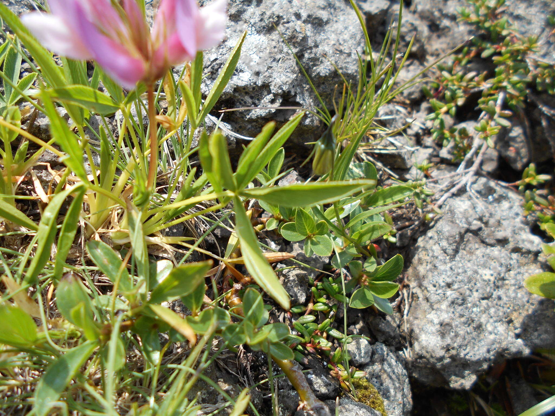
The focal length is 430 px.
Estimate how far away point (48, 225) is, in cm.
11.0
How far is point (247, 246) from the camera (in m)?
0.12
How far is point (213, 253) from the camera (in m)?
0.17
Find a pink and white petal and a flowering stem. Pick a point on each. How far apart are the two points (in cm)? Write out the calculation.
Pink and white petal: at (112, 55), depth ≈ 9.6 cm
Flowering stem: at (153, 140), depth ≈ 12.2 cm
Difference across the image ≈ 1.5 cm
Depth difference = 12.2 − 9.6 = 2.6 cm
Total distance = √(difference across the image² + depth difference²) = √(1.5² + 2.6²) = 3.0 cm
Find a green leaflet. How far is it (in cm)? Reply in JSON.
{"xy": [306, 192], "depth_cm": 11.4}
